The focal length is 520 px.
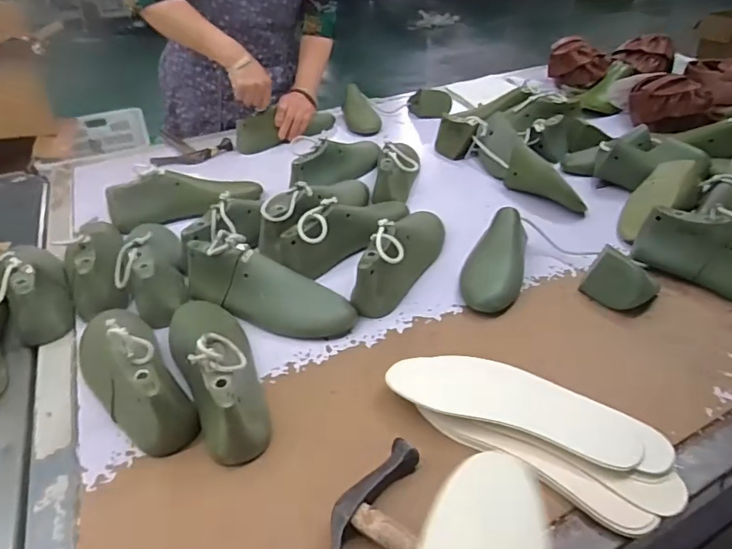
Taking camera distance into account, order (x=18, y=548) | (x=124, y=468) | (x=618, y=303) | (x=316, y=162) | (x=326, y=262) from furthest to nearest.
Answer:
(x=316, y=162) > (x=326, y=262) > (x=618, y=303) > (x=124, y=468) > (x=18, y=548)

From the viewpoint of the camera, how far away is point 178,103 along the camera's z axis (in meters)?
1.284

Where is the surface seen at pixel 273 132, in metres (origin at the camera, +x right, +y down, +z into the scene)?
(-0.202, -0.315, 1.148)

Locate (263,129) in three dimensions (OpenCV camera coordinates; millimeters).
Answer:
(-223, -319, 1144)

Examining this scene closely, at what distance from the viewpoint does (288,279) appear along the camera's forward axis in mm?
662

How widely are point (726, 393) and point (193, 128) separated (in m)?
1.207

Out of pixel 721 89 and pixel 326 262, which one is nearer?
pixel 326 262

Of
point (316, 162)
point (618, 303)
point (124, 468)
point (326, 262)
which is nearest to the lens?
point (124, 468)

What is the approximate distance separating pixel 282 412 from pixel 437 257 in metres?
0.348

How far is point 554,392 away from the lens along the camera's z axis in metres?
0.532

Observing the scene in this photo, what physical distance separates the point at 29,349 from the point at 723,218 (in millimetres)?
890

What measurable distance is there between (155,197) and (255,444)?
1.768 feet

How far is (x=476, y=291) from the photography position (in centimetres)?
67.3

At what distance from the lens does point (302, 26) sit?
46.76 inches

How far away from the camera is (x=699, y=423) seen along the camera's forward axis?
1.673 ft

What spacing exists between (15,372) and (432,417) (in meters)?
0.509

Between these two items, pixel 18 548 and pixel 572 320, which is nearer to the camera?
pixel 18 548

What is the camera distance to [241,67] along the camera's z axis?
1046 millimetres

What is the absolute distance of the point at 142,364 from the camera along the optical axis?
1.740 ft

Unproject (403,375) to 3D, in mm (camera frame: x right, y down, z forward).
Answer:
(42, 110, 565)

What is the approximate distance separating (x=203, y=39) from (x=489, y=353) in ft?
2.784

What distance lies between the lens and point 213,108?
48.62 inches

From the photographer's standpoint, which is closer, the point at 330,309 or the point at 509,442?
the point at 509,442
